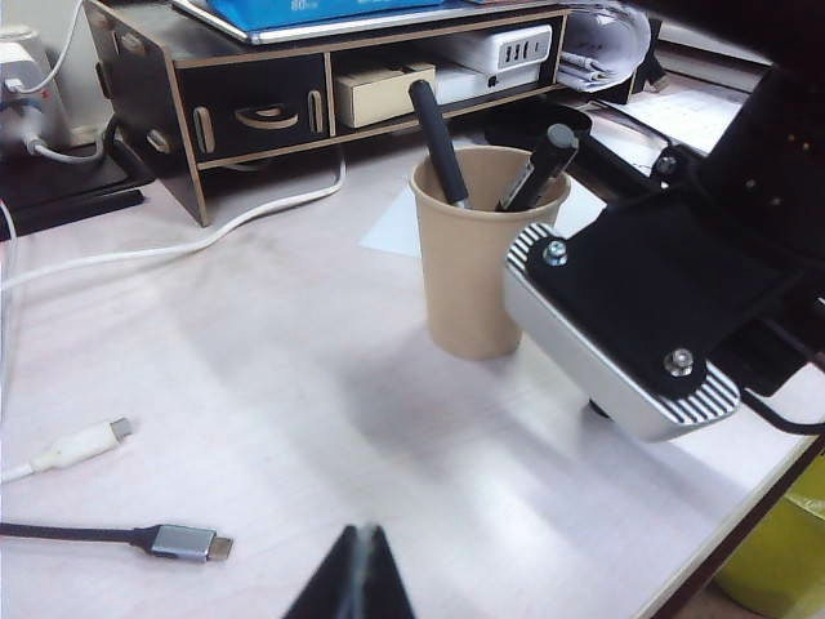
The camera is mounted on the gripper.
For the fingertips to meet the marker at pixel (557, 148), what sideways, vertical and forward/back shift is required? Answer in a sentence.
Answer:
In the end effector's own frame, reaching the marker at pixel (557, 148) takes a move of 6.0 cm to the right, 2.4 cm up and 16.6 cm forward.
